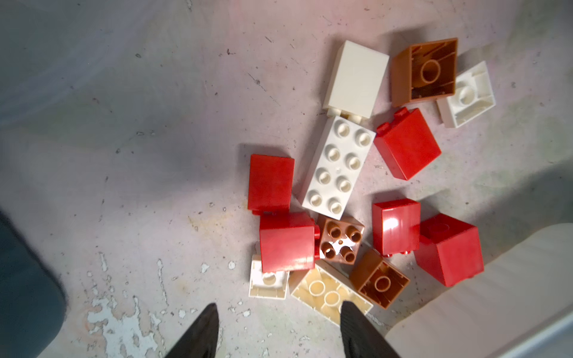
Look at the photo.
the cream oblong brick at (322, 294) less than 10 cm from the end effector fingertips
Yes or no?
yes

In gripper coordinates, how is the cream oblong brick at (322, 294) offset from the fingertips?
right: 3.5 cm; down: 5.6 cm; forward: 4.8 cm

